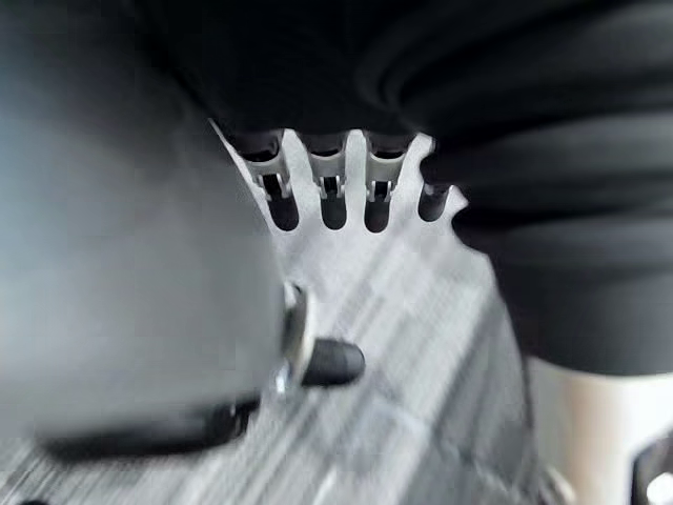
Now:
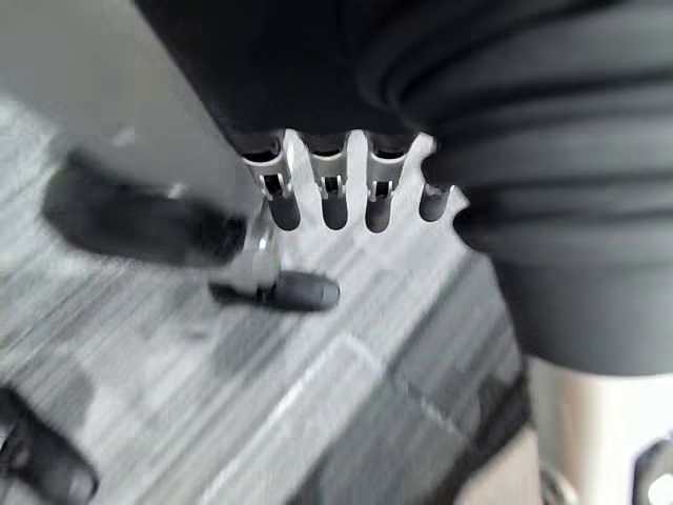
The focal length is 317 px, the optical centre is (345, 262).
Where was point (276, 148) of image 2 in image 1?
on the gripper
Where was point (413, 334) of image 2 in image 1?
[454, 385]
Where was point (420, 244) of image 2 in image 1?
[442, 284]
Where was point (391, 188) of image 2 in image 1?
on the gripper
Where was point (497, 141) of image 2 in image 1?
on the gripper
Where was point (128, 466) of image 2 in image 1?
out of view
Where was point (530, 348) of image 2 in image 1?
on the gripper
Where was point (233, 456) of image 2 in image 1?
out of view
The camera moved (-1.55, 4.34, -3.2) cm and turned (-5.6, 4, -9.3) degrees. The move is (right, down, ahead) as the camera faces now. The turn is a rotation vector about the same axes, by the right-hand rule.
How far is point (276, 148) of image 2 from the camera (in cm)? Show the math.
In image 1: it moves with the camera, so can't triangulate
Depth by eye ~ 11.5 cm
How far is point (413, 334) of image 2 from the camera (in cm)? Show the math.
In image 1: (454, 385)
Lens distortion: small
Corrected for the turn = (454, 385) rotated by (5.6, -4, 9.3) degrees = (409, 362)
Disparity in y = 362 - 334 = 28 px
Pixels from centre = 362 - 262 = 100 px
Depth = (focal length * move down - pixels from centre * move ahead) / disparity = (317 * 4.34 - 100 * (-3.2)) / 28 = (1375.78 - (-320)) / 28 = 1695.78 / 28 = 60.6 cm
